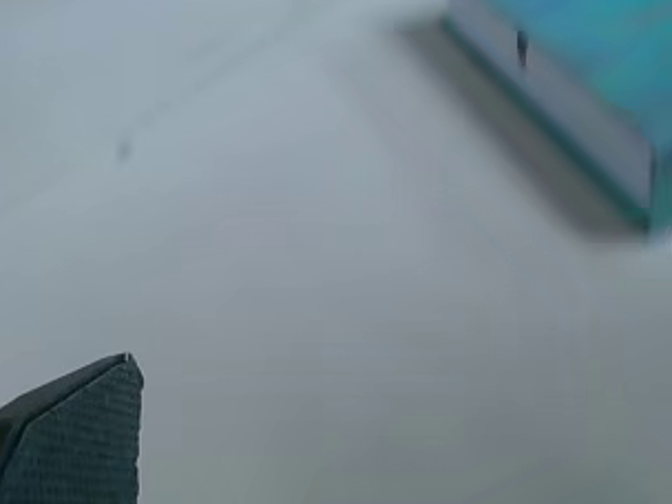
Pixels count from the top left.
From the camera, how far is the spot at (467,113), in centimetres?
Estimated at 30.2 centimetres.
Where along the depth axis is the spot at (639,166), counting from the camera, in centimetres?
23.7 centimetres from the camera.
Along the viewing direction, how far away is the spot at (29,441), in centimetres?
Depth: 7.7 centimetres.
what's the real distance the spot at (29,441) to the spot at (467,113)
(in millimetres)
It's about 244 millimetres.
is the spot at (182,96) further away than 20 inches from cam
No
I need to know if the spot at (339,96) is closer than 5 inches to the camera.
No
